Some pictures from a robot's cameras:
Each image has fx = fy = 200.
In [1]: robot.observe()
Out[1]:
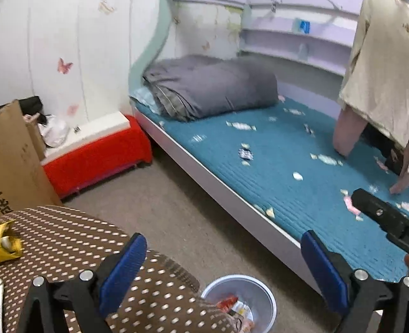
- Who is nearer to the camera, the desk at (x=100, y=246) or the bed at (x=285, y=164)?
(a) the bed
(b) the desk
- (b) the desk
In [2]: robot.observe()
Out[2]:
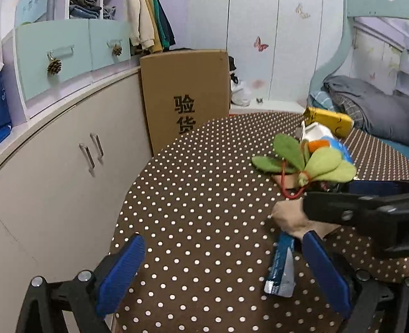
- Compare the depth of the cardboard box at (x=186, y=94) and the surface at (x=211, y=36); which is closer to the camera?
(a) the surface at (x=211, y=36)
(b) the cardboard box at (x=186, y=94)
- (b) the cardboard box at (x=186, y=94)
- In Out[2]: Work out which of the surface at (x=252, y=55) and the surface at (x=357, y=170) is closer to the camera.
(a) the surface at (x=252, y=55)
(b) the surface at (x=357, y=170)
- (b) the surface at (x=357, y=170)
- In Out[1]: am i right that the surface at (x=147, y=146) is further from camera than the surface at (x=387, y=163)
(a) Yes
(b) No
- (a) Yes
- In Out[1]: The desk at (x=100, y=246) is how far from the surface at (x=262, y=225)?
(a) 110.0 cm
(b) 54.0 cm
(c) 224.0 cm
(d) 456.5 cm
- (b) 54.0 cm
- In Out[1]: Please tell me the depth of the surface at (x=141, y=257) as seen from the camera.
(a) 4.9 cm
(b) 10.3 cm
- (b) 10.3 cm
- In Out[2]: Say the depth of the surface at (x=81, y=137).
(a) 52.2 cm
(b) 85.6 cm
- (a) 52.2 cm
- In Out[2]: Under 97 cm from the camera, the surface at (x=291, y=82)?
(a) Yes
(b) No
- (b) No
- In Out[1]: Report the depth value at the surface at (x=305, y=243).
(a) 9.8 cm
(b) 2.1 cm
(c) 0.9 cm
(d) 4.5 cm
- (a) 9.8 cm
